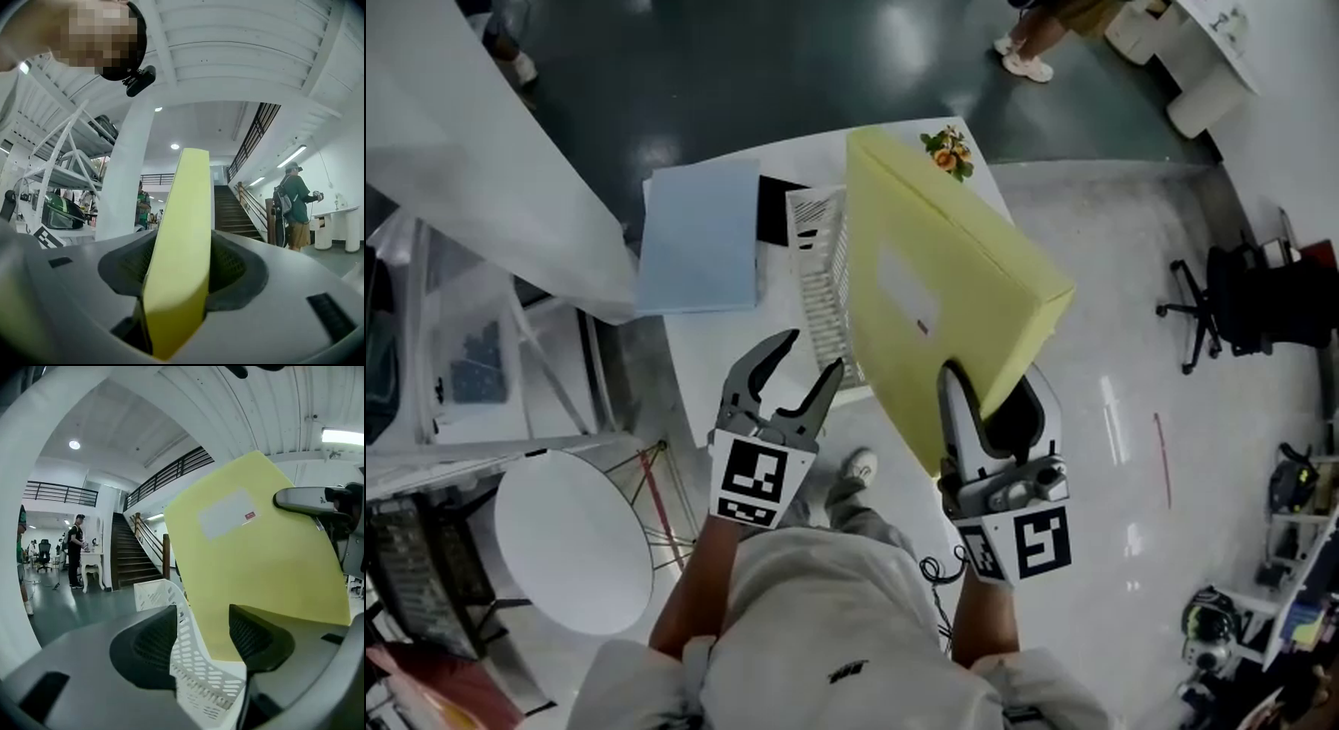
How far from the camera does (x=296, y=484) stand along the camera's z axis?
165.0cm

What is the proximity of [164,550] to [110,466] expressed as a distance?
5.670m

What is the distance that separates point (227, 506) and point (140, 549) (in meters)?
3.925

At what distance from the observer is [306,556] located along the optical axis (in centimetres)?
8.6

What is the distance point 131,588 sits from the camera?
231.1 centimetres

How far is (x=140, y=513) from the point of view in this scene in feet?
15.090

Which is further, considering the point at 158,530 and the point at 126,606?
the point at 158,530

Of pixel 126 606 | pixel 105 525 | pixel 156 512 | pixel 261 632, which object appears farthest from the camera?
pixel 156 512

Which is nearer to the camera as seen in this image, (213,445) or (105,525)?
(213,445)

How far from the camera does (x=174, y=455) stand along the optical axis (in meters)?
4.875

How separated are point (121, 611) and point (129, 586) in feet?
3.160

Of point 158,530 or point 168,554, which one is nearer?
point 168,554

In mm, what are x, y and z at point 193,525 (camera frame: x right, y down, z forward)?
(18, -38, 189)

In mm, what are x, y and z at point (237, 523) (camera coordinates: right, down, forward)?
(79, -36, 147)

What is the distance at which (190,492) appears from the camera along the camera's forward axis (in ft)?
0.664

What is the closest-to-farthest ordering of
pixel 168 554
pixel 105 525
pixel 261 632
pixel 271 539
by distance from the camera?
pixel 261 632 < pixel 271 539 < pixel 105 525 < pixel 168 554

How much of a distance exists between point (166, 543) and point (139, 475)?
5.475 m

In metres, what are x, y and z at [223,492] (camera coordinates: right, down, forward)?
(0.064, -0.091, 0.164)

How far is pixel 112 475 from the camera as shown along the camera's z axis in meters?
5.239

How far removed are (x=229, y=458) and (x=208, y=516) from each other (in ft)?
6.927

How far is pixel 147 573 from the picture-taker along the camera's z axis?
2.978 meters

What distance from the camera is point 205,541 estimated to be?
0.172 metres
